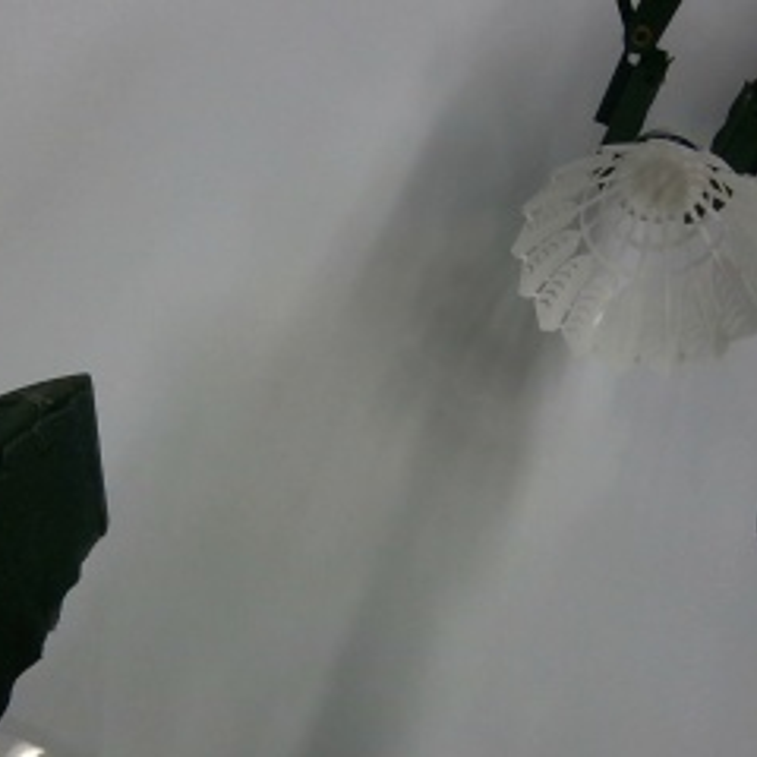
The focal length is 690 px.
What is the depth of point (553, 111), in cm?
34.6
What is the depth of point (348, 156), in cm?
33.2
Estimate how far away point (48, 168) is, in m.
0.328
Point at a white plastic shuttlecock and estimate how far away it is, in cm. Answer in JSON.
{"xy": [651, 244], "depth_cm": 19.9}
